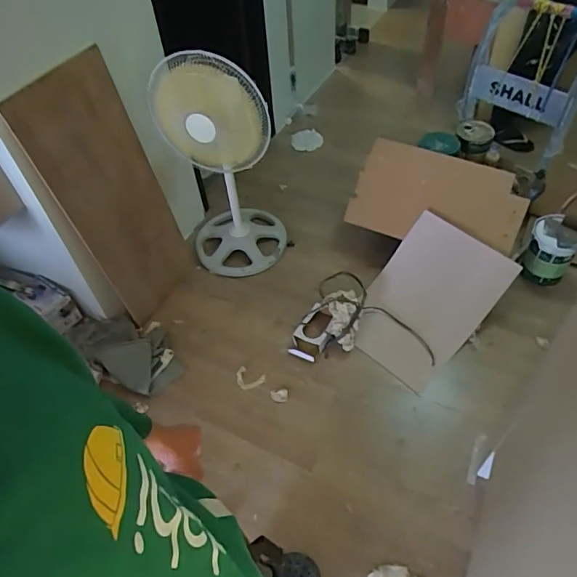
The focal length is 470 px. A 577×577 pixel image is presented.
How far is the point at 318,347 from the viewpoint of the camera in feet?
5.785

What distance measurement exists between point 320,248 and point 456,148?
2.342 ft

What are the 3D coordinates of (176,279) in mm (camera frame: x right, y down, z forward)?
(-474, -39, 2013)

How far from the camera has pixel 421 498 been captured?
1.434 meters

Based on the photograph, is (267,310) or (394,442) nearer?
(394,442)

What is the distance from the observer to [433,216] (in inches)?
72.69

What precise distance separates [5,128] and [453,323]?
1562 mm

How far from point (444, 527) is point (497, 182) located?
129.9 centimetres

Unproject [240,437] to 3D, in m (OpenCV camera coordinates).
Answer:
(-0.162, 0.508, 1.612)

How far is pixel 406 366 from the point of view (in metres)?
1.720

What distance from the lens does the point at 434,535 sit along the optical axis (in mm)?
1369

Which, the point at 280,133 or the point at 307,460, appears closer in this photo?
the point at 307,460

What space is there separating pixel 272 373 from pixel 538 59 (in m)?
1.853

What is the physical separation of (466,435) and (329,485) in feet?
1.580

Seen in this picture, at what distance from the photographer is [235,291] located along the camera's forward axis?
2.008m

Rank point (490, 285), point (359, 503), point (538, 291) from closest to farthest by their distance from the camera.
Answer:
point (359, 503)
point (490, 285)
point (538, 291)

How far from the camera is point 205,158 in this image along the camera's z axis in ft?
5.481

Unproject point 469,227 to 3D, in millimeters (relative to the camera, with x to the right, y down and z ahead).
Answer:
(724, -243, 1900)

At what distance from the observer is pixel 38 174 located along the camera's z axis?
57.21 inches

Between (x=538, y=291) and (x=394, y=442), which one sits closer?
(x=394, y=442)

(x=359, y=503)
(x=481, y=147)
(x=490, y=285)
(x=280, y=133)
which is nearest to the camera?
(x=359, y=503)

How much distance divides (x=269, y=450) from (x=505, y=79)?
5.856ft

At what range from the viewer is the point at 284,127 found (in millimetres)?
2807
